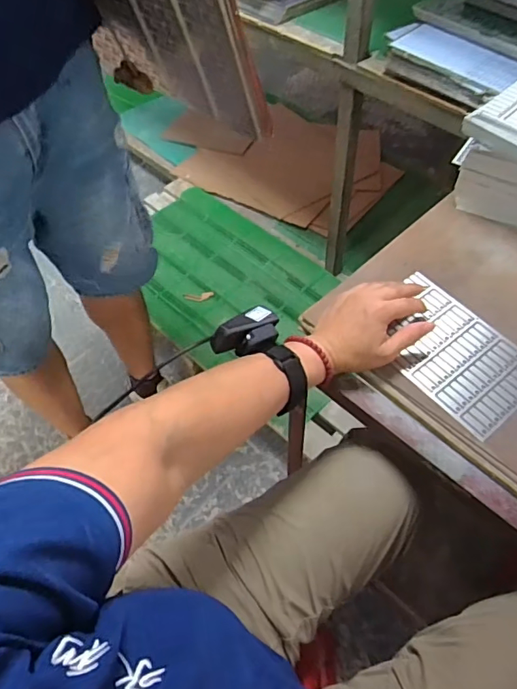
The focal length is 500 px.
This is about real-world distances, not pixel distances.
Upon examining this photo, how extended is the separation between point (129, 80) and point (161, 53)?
128 mm

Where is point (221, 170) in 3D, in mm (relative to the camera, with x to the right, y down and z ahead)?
(-130, -624, 1836)

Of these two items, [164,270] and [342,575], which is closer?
[342,575]

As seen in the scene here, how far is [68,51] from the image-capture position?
2.238ft

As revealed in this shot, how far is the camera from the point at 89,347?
1.556m

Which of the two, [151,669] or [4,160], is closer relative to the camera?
[151,669]

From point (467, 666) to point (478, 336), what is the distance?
0.319 meters

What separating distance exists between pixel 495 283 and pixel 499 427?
198mm

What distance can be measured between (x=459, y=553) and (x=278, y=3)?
1201 mm

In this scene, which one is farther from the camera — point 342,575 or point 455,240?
point 455,240

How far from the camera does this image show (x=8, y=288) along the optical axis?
0.791 m

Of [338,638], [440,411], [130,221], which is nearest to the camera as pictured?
[440,411]

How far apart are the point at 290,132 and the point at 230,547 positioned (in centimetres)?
182.9

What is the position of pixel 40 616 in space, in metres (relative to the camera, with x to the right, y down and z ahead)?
(-0.093, 0.118, 0.220)

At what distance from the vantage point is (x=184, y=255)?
1561 millimetres

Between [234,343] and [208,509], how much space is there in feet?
2.762

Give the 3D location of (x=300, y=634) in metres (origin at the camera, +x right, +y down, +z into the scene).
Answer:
(0.045, 0.308, 0.518)

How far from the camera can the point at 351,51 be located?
1025mm

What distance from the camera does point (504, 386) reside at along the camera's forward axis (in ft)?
1.620

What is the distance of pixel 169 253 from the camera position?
1.573m

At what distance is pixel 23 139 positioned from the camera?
2.175 feet

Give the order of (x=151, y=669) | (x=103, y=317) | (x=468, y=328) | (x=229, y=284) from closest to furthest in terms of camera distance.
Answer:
(x=151, y=669) → (x=468, y=328) → (x=103, y=317) → (x=229, y=284)

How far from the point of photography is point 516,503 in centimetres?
43.9
